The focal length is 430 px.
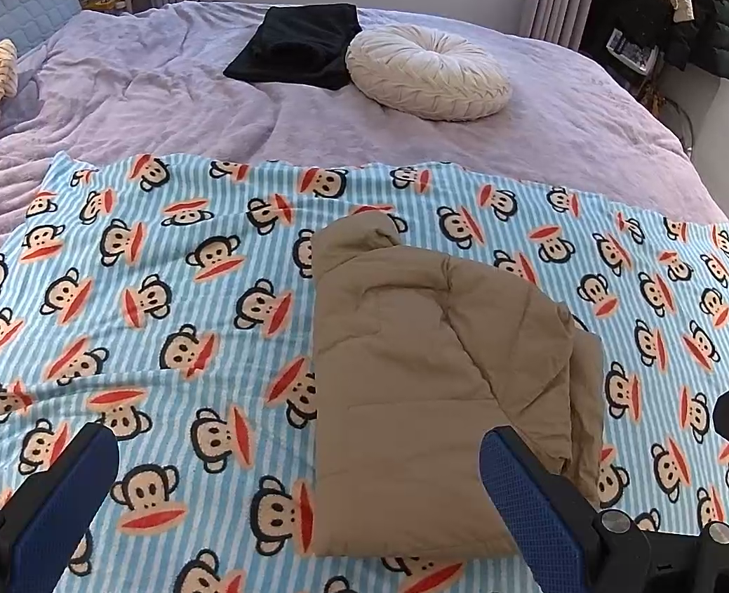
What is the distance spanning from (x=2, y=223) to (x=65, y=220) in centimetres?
14.1

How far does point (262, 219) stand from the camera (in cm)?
60.3

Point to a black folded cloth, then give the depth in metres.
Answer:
[292,44], 0.875 metres

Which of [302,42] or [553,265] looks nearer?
[553,265]

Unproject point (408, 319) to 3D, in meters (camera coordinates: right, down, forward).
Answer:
(0.041, 0.021, 0.405)

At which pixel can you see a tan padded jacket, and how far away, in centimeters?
[433,378], 37.0 centimeters

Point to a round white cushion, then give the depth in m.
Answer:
(426, 72), 0.762 m

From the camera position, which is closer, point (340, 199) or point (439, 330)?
point (439, 330)

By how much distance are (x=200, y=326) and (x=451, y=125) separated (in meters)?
0.629

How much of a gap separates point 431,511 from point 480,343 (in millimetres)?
156

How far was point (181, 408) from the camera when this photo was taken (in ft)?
1.416

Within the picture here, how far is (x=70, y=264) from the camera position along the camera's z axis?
1.654 ft

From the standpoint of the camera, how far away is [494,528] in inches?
11.81

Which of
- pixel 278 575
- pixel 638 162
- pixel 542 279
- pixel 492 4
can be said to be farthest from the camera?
pixel 492 4

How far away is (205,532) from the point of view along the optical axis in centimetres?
35.3

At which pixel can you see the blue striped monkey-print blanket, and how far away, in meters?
(166, 315), 0.499 meters

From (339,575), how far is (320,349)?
22.4cm

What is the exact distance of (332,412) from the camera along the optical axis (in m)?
0.371

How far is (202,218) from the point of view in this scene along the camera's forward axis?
1.935 feet

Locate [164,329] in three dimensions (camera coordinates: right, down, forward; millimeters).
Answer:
(-242, 41, 487)

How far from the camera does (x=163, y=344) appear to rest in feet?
1.560
